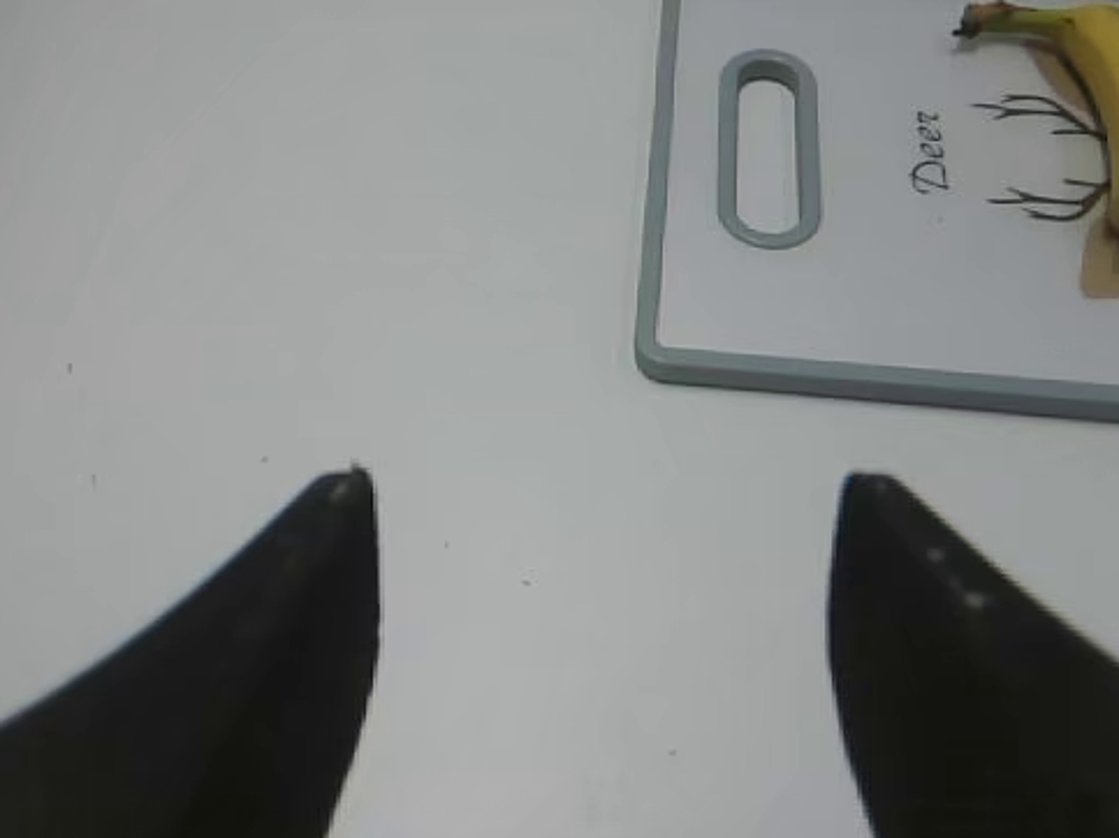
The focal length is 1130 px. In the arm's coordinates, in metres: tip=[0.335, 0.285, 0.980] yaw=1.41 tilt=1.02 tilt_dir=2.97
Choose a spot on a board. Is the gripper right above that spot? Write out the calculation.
Board: at (876, 362)
Going straight down, the gripper lands: below the image
Offset right in the image ≈ 0.105 m
Offset up in the image ≈ 0.169 m
Image right, in the arm's axes = (cos(yaw), sin(yaw)) = (cos(1.41), sin(1.41)) = (0.160, 0.987)
Image up, in the arm's axes = (-sin(yaw), cos(yaw)) = (-0.987, 0.160)
Move = offset right × image right + offset up × image up = 0.105 × (0.160, 0.987) + 0.169 × (-0.987, 0.160) = (-0.150, 0.131) m
New position = tip + move = (0.335, 0.285) + (-0.150, 0.131) = (0.185, 0.416) m
Length of the move = √((-0.150)² + 0.131²) = 0.199 m
Lined up (within 0.02 m)? 0.199 ≥ 0.02, so no
